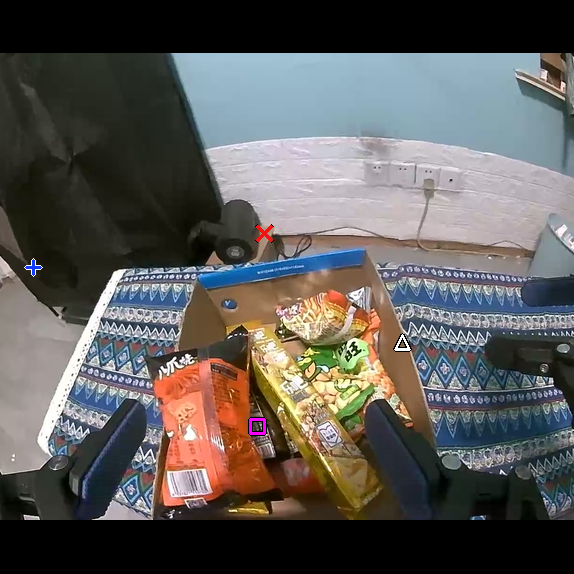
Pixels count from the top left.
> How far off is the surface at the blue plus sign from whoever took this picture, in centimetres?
~52.1 cm
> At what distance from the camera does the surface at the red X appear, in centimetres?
~101.7 cm
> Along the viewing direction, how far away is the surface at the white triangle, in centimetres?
~25.4 cm
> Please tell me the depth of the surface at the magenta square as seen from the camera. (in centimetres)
~23.6 cm
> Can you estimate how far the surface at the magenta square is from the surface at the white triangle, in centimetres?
~15.5 cm
